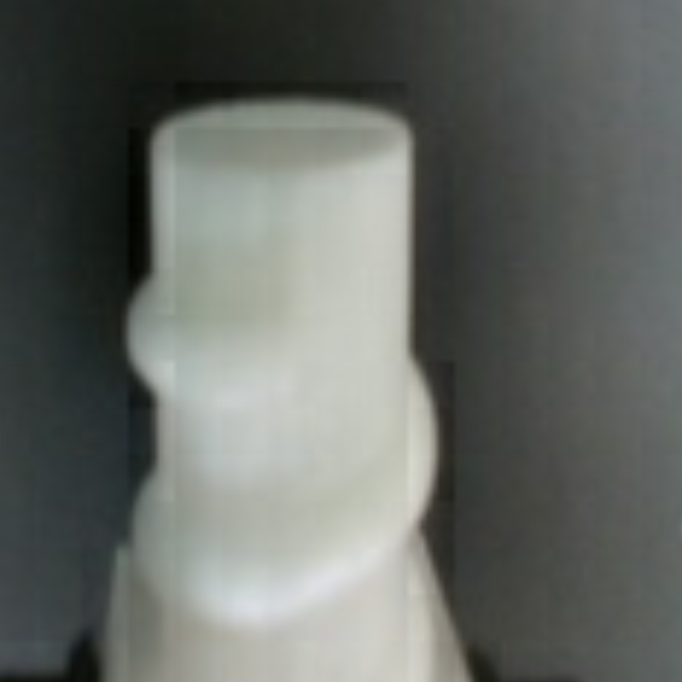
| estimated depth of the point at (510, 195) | 0.101 m |
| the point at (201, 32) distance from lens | 0.091 m |
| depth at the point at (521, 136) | 0.100 m |
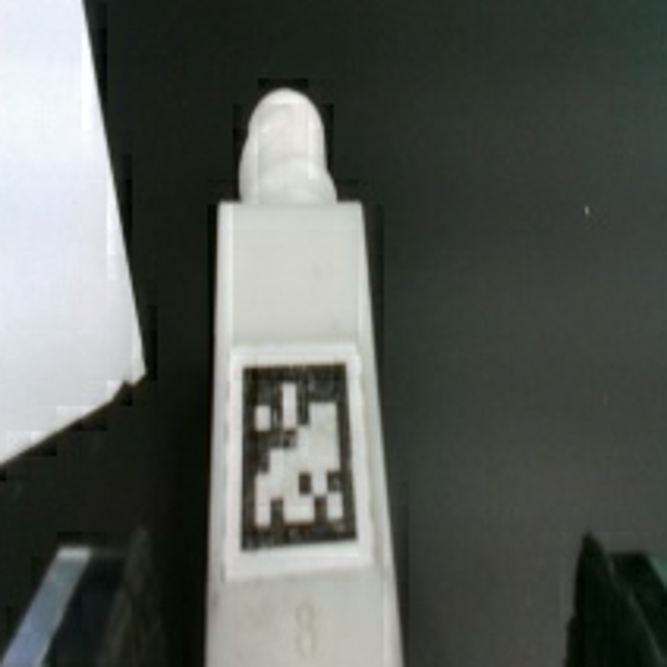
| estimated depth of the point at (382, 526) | 0.085 m |
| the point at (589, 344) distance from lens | 0.138 m |
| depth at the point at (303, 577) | 0.081 m |
